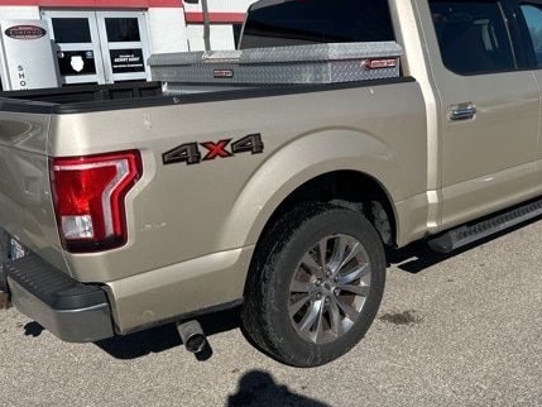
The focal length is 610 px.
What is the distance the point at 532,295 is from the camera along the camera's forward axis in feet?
12.8

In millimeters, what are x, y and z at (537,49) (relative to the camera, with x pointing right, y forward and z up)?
(1953, 4333, 1125)

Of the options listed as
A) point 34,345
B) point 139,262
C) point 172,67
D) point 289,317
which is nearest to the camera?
point 139,262

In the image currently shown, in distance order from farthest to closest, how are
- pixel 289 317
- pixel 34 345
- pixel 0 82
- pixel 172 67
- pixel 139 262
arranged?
pixel 0 82 → pixel 172 67 → pixel 34 345 → pixel 289 317 → pixel 139 262

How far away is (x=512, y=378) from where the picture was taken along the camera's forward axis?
2.98 metres

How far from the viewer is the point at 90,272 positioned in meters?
2.52

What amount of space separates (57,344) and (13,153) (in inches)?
56.6

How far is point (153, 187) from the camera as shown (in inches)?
98.7

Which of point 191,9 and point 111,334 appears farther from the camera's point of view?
point 191,9

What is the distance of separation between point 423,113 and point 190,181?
5.09ft

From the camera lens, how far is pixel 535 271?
14.1ft

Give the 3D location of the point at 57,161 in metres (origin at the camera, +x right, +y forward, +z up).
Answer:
(-0.81, 2.40, 0.16)

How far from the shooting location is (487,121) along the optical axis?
381 centimetres

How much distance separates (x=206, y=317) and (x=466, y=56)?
2.39 meters

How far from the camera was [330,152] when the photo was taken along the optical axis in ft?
10.0

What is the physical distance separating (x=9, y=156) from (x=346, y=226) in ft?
5.44

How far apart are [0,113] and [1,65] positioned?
25.5 ft

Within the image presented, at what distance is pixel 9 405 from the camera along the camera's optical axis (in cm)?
318

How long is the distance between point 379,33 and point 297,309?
68.8 inches

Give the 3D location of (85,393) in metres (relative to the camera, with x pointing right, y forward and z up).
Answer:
(-0.94, 3.21, -0.97)

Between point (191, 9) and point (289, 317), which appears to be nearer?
point (289, 317)

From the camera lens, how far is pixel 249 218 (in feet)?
9.23

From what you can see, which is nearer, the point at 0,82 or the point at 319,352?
the point at 319,352
